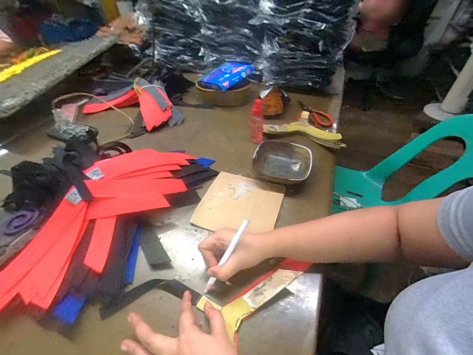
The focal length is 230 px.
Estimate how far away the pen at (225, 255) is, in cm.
33.8
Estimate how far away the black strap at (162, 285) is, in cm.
34.7
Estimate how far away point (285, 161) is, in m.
0.51
